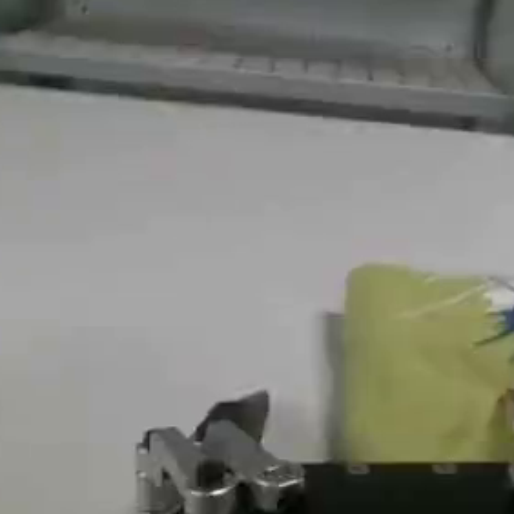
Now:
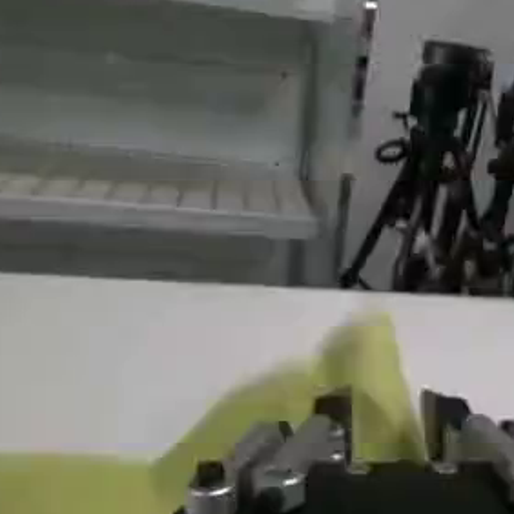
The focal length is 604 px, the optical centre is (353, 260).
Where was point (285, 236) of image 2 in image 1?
[472, 112]
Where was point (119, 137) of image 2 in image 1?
[295, 20]
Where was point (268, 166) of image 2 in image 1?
[440, 49]
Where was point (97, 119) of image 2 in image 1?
[275, 1]
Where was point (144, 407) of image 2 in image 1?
[480, 219]
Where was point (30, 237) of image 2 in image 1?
hidden
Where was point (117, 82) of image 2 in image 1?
out of view
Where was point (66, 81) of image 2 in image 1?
out of view
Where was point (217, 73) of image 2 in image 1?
out of view
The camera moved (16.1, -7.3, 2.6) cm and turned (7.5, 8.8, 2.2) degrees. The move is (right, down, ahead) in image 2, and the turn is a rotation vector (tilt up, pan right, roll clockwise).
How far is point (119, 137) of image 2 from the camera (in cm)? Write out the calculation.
Match in image 1: (295, 20)
Lens distortion: small
With the camera's turn undone = (295, 20) rotated by (-7.5, -8.8, -2.2) degrees = (196, 106)
Disparity in x = 196 - 119 = 77 px
Pixels from centre = 196 - 353 = -157 px
Depth = (focal length · move right - pixels from centre · move ahead) / disparity = (604 · 16.1 - (-157) · 2.6) / 77 = (9724.4 - (-408.2)) / 77 = 10132.6 / 77 = 131.6 cm
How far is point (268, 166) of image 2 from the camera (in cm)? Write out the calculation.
Match in image 1: (440, 49)
Lens distortion: small
With the camera's turn undone = (440, 49) rotated by (-7.5, -8.8, -2.2) degrees = (339, 135)
Disparity in x = 339 - 268 = 71 px
Pixels from centre = 339 - 353 = -14 px
Depth = (focal length · move right - pixels from centre · move ahead) / disparity = (604 · 16.1 - (-14) · 2.6) / 71 = (9724.4 - (-36.4)) / 71 = 9760.8 / 71 = 137.5 cm
